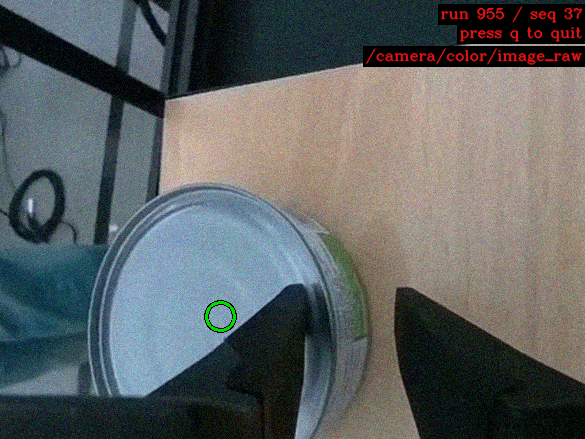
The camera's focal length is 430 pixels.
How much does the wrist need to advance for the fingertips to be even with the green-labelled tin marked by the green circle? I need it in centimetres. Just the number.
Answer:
0.7
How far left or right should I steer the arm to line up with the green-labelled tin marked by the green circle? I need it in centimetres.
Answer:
left by 3.6
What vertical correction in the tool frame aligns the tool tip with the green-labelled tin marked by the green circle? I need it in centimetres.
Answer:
down by 0.6
